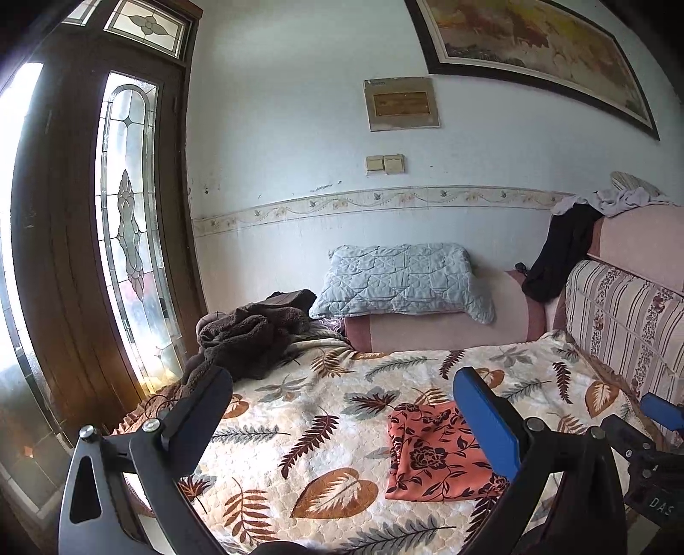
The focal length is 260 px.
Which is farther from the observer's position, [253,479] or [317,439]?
[317,439]

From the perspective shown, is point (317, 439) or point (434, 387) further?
point (434, 387)

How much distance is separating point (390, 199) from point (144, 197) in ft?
3.761

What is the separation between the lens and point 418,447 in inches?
16.25

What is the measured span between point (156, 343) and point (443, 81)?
72.31 inches

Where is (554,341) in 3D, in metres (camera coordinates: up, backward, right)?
(-0.184, -0.741, 0.814)

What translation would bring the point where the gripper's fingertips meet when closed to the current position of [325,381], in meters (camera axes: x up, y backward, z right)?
(-0.230, -0.621, -0.045)

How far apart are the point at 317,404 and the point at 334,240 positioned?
0.767 m

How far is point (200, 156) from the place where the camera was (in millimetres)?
1187

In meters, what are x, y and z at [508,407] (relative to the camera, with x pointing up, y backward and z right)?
(-0.042, -0.077, 0.062)

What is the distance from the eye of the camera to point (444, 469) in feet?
1.149

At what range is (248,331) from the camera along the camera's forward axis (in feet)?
2.804

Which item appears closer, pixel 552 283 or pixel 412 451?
pixel 412 451

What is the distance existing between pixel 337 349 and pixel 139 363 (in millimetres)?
888

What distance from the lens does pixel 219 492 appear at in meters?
0.360

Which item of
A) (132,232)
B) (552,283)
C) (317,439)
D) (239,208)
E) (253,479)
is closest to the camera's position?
(253,479)

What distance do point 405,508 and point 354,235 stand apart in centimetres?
105.3

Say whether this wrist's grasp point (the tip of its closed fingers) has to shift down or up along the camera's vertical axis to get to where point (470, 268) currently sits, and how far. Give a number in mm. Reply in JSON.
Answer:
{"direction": "up", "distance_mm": 124}

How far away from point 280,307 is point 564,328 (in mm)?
1172

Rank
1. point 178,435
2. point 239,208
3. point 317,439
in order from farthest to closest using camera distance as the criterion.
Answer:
point 239,208 > point 317,439 > point 178,435

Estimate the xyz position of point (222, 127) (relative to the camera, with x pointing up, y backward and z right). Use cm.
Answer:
(90.7, -111.6, -64.8)

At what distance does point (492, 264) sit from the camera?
1063mm

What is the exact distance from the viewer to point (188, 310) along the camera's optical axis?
1.231 metres

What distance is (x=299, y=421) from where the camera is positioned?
568 mm

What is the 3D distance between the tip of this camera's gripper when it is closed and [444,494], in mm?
366

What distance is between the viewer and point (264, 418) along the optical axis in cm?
59.0

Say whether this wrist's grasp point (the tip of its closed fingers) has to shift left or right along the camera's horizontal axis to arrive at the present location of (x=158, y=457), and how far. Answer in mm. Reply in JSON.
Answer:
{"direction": "left", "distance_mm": 55}
